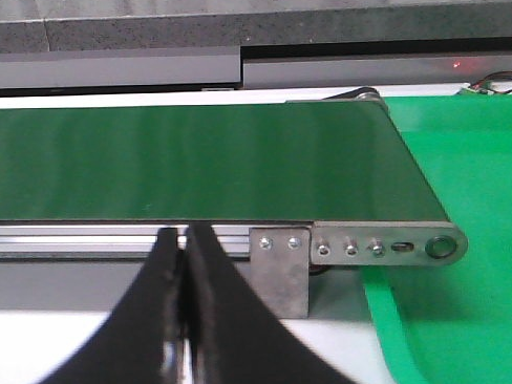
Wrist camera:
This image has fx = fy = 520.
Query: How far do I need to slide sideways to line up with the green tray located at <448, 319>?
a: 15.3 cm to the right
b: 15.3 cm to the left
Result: a
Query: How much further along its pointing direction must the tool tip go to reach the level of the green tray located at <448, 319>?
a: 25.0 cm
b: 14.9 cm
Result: b
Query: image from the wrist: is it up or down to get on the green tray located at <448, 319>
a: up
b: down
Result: b
